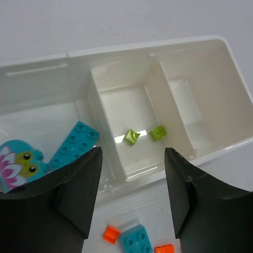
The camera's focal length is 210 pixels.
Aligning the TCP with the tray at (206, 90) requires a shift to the right.
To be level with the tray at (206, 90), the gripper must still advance 16.0 cm.
